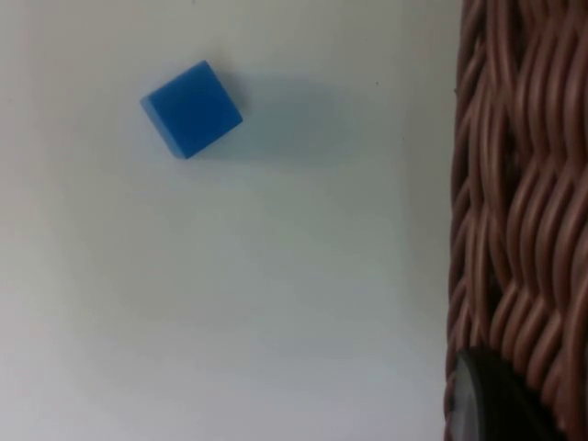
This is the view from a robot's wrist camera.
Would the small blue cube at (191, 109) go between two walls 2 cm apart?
No.
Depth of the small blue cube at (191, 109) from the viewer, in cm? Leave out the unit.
24.1
